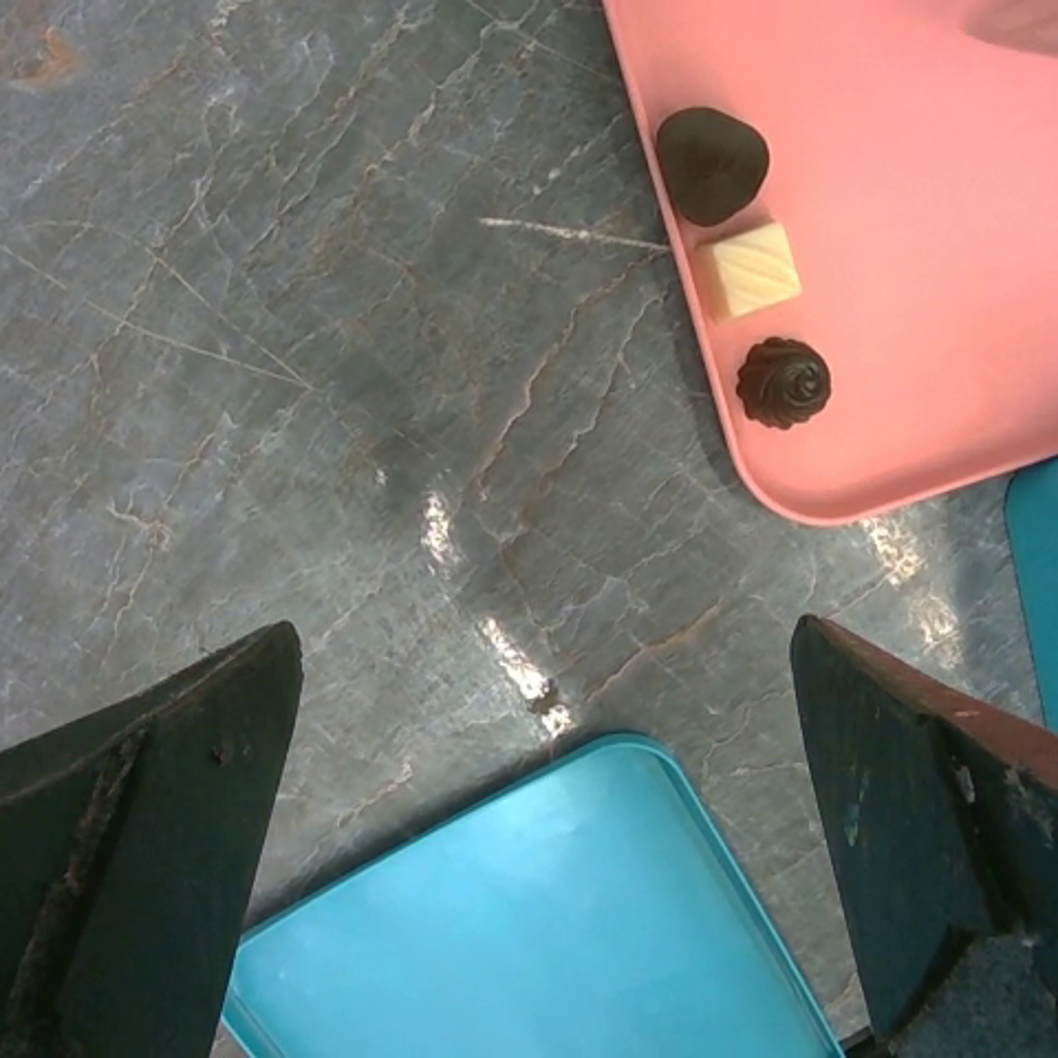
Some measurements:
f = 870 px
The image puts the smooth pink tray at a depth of 0.278 m.
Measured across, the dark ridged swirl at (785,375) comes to 0.028 m.
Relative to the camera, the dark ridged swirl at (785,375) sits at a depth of 0.268 m.
